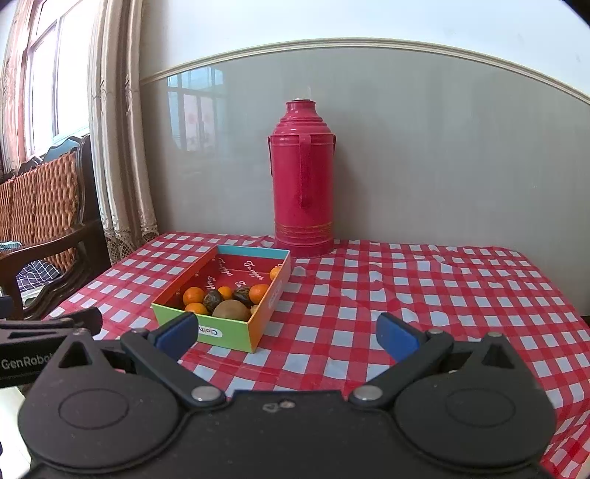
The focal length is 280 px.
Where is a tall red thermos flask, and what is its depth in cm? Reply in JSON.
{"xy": [302, 143], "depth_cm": 50.5}
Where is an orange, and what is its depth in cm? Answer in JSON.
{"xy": [193, 295], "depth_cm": 44.2}
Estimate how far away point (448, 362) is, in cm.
7.5
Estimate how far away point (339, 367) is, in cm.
33.6
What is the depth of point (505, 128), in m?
0.514
